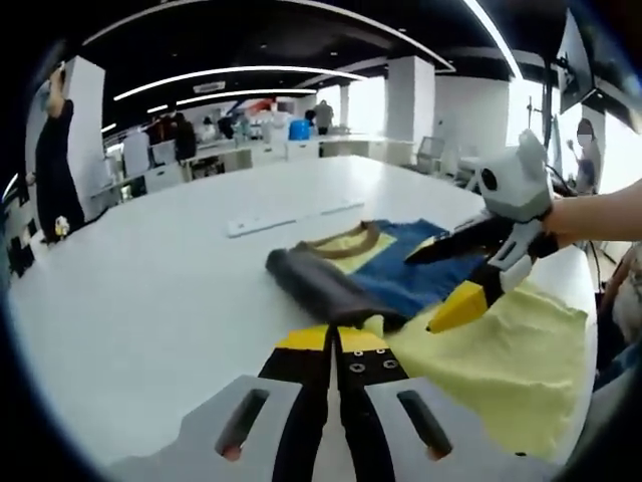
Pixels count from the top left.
What's the depth of the spot at pixel 437,127 in this frame?
[1] 10.0m
[2] 3.8m
[3] 2.4m
[4] 6.2m
Answer: 2
What's the depth of the spot at pixel 313,144 in this frame?
[1] 0.9m
[2] 1.5m
[3] 2.3m
Answer: 3
What's the depth of the spot at pixel 417,83 in this frame?
[1] 1.6m
[2] 2.9m
Answer: 2
What's the depth of the spot at pixel 235,296 in this frame?
[1] 0.2m
[2] 0.1m
Answer: 1
What's the depth of the spot at pixel 373,132 in this frame?
[1] 4.5m
[2] 2.2m
[3] 1.0m
[4] 0.5m
Answer: 1
